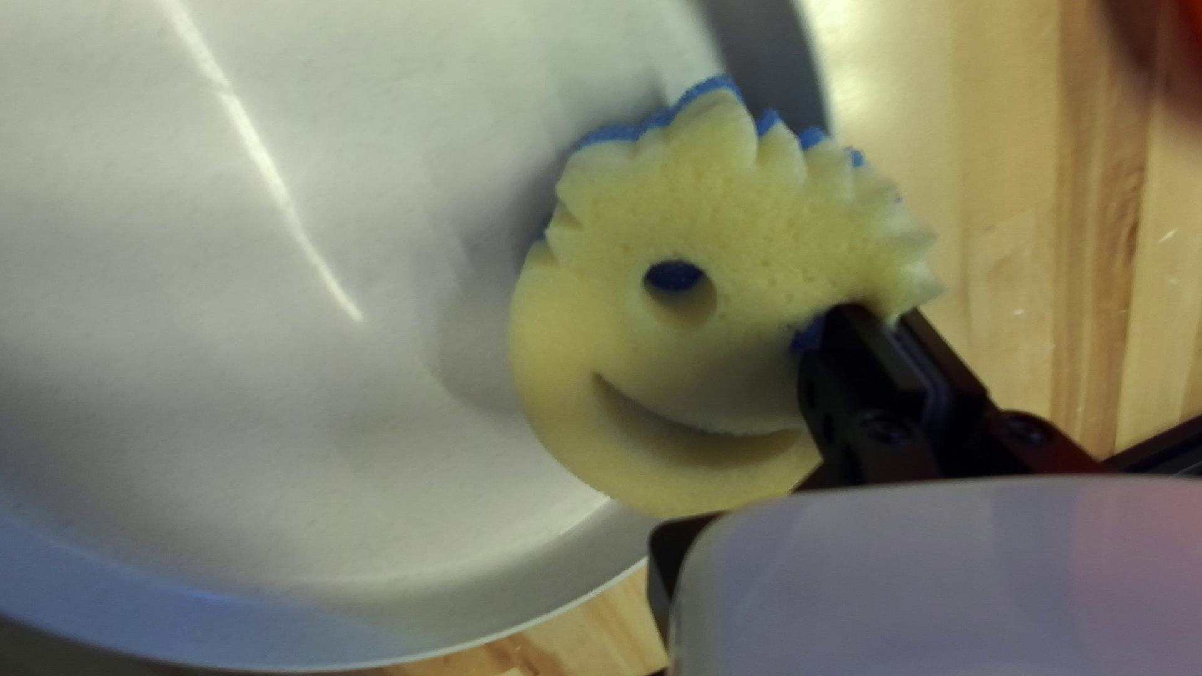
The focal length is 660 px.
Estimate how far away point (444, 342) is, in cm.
19.1
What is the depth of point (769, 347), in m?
0.15
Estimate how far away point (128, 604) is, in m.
0.19
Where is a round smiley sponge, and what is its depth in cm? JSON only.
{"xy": [732, 226], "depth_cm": 13.8}
